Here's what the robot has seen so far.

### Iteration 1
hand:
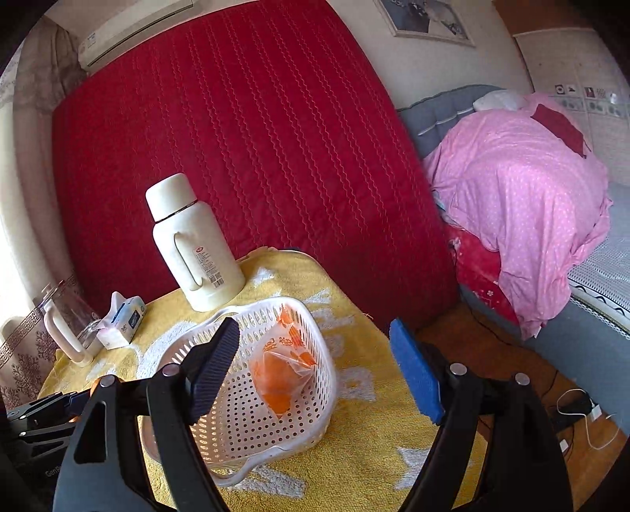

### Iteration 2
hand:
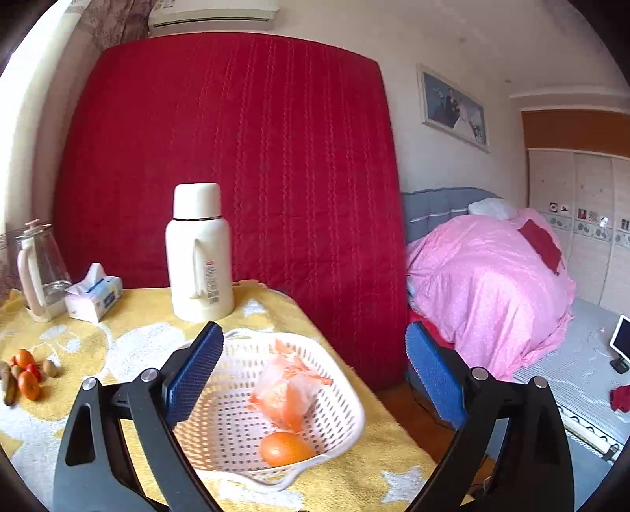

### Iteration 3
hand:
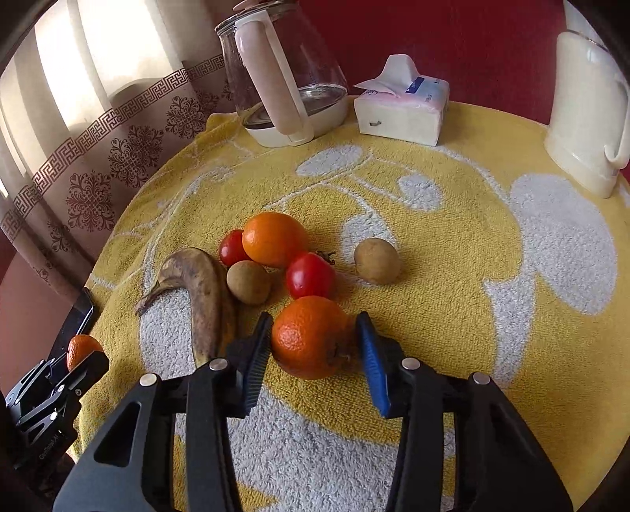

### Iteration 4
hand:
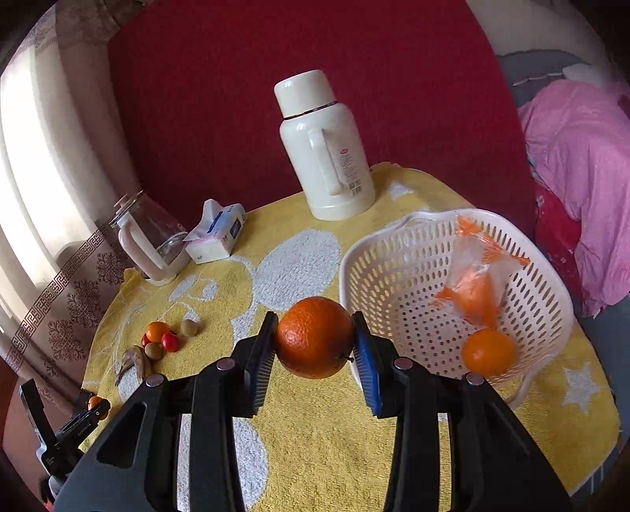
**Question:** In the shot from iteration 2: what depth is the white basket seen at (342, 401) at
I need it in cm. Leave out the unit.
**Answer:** 18.2

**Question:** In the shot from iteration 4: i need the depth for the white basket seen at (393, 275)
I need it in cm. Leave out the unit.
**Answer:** 22.9

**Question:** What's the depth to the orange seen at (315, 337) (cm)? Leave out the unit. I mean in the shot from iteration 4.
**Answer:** 9.6

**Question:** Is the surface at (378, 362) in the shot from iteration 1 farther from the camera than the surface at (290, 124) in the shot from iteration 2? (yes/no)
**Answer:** No.

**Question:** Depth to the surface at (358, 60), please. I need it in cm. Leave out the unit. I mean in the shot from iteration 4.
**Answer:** 65.4

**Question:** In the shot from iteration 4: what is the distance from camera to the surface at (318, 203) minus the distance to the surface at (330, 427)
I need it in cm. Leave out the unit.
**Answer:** 23.1

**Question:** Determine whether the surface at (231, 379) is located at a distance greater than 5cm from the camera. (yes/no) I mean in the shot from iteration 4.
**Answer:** Yes.

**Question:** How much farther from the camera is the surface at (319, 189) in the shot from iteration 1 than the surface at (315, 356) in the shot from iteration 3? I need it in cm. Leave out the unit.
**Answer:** 82.6

